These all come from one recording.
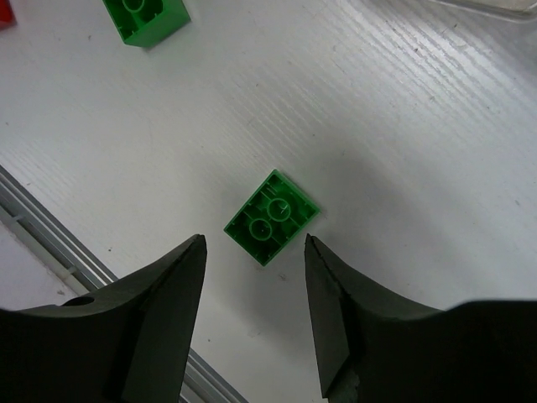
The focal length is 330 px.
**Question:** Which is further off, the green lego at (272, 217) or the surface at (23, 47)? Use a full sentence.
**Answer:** Comparing the green lego at (272, 217) with the surface at (23, 47), the object at greater depth is the surface at (23, 47).

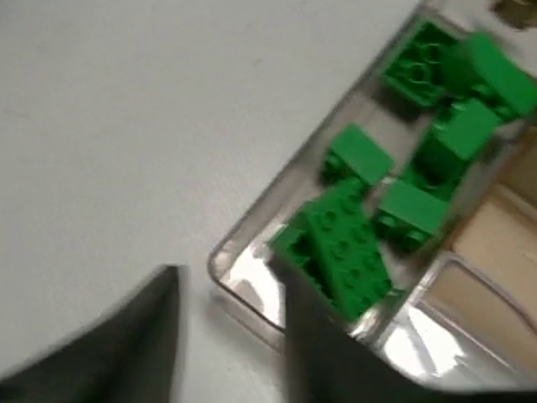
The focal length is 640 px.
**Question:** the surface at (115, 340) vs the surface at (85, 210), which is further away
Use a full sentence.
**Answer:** Seen from the camera, of the surface at (115, 340) and the surface at (85, 210) the further one is the surface at (85, 210).

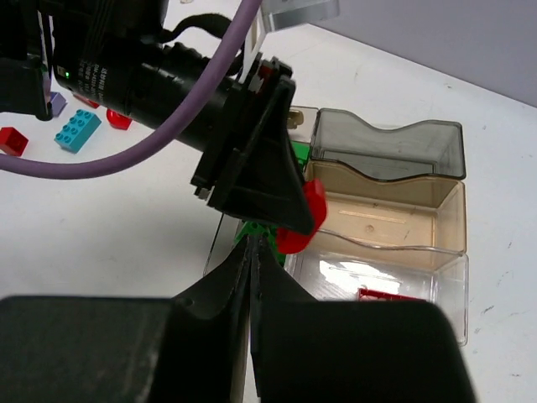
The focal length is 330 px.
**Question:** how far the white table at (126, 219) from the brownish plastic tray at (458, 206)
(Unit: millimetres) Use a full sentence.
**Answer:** The direct distance between the white table at (126, 219) and the brownish plastic tray at (458, 206) works out to 389 millimetres.

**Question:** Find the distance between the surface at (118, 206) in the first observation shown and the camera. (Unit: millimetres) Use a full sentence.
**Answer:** The surface at (118, 206) in the first observation shown appears at a camera distance of 233 millimetres.

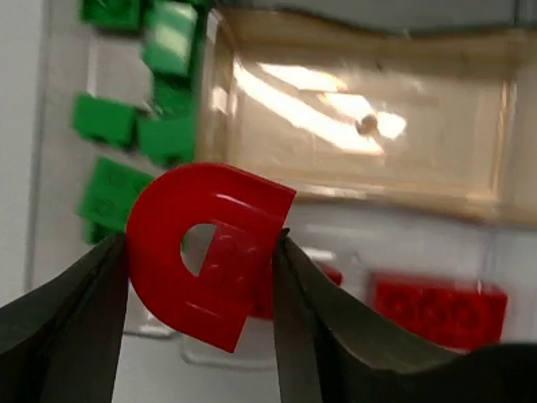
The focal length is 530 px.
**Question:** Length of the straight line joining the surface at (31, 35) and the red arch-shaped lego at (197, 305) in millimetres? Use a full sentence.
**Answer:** The vector from the surface at (31, 35) to the red arch-shaped lego at (197, 305) has a length of 224 millimetres.

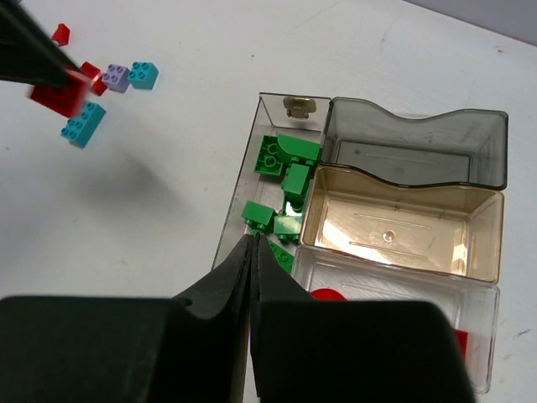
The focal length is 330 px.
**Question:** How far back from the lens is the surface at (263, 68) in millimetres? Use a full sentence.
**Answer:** Along the camera's viewing axis, the surface at (263, 68) is 448 millimetres out.

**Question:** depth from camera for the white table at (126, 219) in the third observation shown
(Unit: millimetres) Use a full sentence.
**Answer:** The depth of the white table at (126, 219) in the third observation shown is 428 millimetres.

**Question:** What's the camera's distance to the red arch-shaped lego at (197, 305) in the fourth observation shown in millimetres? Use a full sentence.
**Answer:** Looking through the camera, the red arch-shaped lego at (197, 305) in the fourth observation shown is about 145 millimetres away.

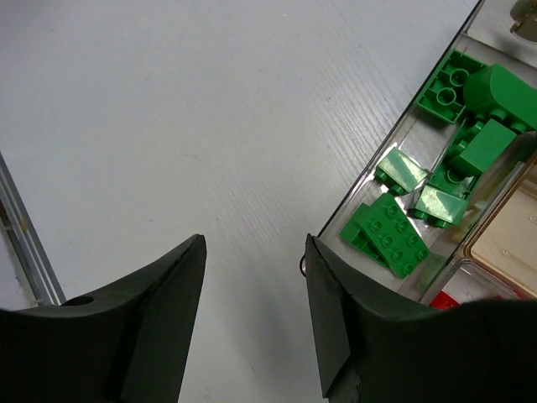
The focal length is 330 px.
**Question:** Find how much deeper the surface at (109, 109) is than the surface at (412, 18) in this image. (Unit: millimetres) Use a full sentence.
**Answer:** The difference in camera distance, the surface at (109, 109) minus the surface at (412, 18), is 74 millimetres.

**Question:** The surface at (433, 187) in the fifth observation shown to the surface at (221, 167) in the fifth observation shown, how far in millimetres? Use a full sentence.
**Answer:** The distance from the surface at (433, 187) in the fifth observation shown to the surface at (221, 167) in the fifth observation shown is 242 millimetres.

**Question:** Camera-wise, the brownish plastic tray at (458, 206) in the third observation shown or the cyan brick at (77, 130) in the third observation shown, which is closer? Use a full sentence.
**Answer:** The brownish plastic tray at (458, 206) in the third observation shown and the cyan brick at (77, 130) in the third observation shown differ in depth, and the closer of them is the brownish plastic tray.

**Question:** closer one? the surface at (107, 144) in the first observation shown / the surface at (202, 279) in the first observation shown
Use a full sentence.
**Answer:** Between the surface at (107, 144) in the first observation shown and the surface at (202, 279) in the first observation shown, the one that comes first in depth is the surface at (202, 279) in the first observation shown.

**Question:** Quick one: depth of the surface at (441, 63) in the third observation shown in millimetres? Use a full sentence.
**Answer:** The surface at (441, 63) in the third observation shown lies at roughly 473 millimetres from the camera.

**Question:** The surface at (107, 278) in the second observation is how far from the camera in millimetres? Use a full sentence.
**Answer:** The estimated depth of the surface at (107, 278) in the second observation from the camera is 328 millimetres.

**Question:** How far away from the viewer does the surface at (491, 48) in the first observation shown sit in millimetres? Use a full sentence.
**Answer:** The camera sees the surface at (491, 48) in the first observation shown at a depth of 143 millimetres.

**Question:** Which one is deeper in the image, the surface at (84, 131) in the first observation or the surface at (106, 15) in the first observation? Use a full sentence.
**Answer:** Ranking the surface at (106, 15) in the first observation and the surface at (84, 131) in the first observation by depth, the farther comes out as the surface at (84, 131) in the first observation.

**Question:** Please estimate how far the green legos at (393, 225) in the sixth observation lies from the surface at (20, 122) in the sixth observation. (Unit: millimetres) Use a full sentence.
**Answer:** The distance from the green legos at (393, 225) in the sixth observation to the surface at (20, 122) in the sixth observation is 418 millimetres.

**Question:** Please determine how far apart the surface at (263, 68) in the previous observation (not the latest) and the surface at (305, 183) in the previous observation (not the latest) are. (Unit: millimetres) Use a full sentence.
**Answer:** The Euclidean distance from the surface at (263, 68) in the previous observation (not the latest) to the surface at (305, 183) in the previous observation (not the latest) measures 202 millimetres.

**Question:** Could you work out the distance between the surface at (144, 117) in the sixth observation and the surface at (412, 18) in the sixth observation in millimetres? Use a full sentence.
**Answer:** The Euclidean distance from the surface at (144, 117) in the sixth observation to the surface at (412, 18) in the sixth observation measures 264 millimetres.

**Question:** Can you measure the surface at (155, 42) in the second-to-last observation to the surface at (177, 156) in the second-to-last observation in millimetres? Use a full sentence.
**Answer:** The distance from the surface at (155, 42) in the second-to-last observation to the surface at (177, 156) in the second-to-last observation is 211 millimetres.

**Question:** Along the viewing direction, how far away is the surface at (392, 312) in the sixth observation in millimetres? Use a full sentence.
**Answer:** The camera's distance to the surface at (392, 312) in the sixth observation comes out to 65 millimetres.

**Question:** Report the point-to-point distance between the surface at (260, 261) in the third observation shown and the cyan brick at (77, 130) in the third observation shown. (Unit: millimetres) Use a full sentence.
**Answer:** The distance of the surface at (260, 261) in the third observation shown from the cyan brick at (77, 130) in the third observation shown is about 486 millimetres.

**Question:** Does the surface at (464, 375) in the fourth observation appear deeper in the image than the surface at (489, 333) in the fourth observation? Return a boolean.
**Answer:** False

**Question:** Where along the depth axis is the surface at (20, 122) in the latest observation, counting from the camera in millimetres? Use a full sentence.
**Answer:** The camera sees the surface at (20, 122) in the latest observation at a depth of 377 millimetres.

